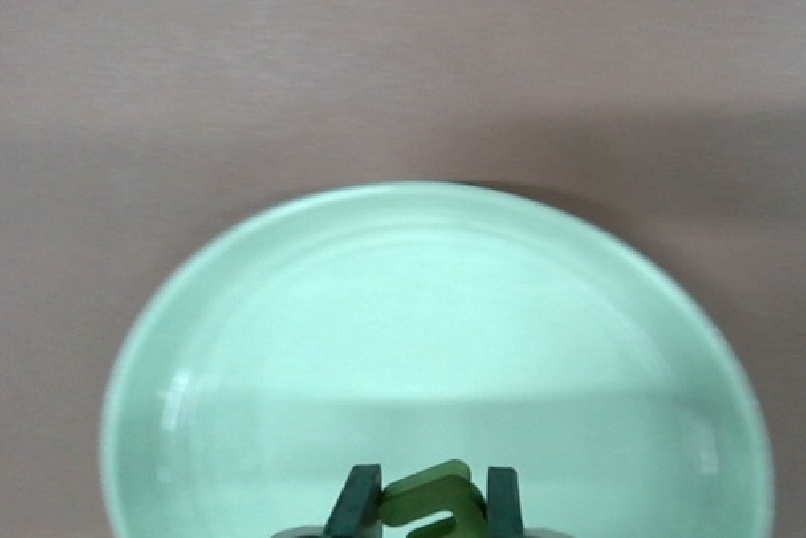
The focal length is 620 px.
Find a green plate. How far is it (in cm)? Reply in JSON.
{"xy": [403, 326], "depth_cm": 19.5}
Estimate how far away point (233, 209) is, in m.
0.192
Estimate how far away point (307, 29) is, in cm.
17.6
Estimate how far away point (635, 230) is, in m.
0.185
